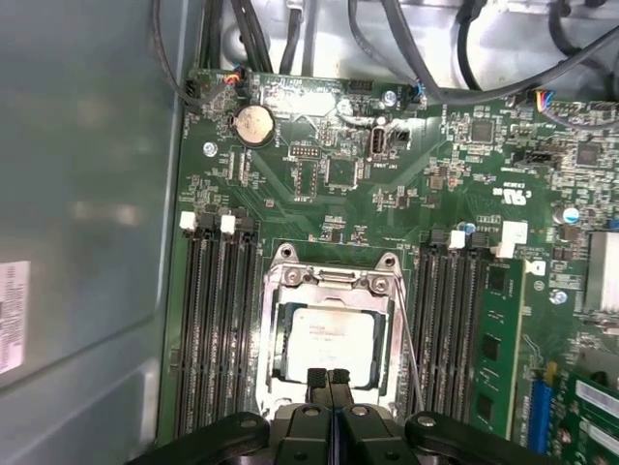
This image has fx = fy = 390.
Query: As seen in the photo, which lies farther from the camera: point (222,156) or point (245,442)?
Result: point (222,156)
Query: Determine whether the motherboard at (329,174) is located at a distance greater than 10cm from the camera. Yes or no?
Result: yes
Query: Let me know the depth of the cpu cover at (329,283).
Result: about 20.2cm
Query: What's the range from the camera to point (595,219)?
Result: about 20.5cm
